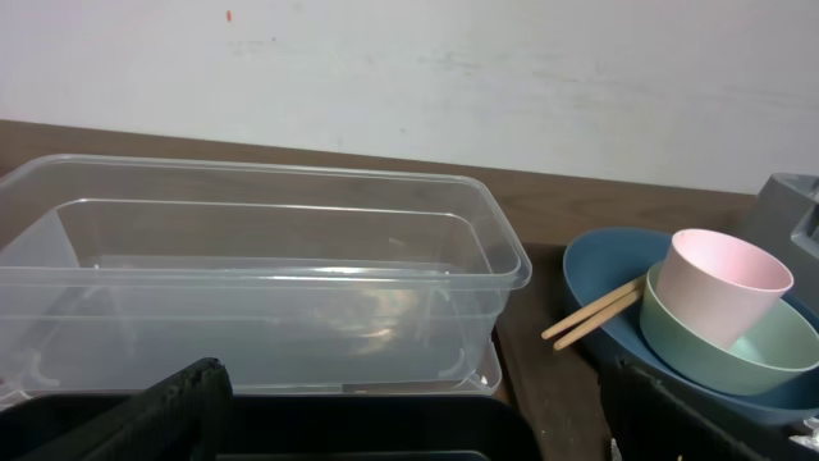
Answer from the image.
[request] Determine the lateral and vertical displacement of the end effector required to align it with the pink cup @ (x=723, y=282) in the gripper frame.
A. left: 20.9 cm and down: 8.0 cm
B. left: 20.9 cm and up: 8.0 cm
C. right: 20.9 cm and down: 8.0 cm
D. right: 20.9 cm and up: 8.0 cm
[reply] C.
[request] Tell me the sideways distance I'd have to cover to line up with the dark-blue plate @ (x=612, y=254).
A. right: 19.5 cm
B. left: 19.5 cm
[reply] A.
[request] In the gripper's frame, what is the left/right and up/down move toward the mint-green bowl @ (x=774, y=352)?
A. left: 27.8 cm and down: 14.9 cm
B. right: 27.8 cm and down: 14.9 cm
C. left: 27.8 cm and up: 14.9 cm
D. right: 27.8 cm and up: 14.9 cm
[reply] B.
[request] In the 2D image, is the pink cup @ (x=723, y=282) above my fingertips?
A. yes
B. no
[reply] A.
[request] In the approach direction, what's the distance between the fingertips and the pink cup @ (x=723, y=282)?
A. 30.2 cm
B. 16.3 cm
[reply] B.
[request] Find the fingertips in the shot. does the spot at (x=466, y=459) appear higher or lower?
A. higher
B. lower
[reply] B.
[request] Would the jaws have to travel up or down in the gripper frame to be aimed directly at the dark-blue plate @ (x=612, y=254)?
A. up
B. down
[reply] B.
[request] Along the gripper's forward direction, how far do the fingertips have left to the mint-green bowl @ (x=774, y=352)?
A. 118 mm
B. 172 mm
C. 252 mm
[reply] B.
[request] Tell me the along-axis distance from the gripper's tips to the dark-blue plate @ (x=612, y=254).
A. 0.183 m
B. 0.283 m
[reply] B.
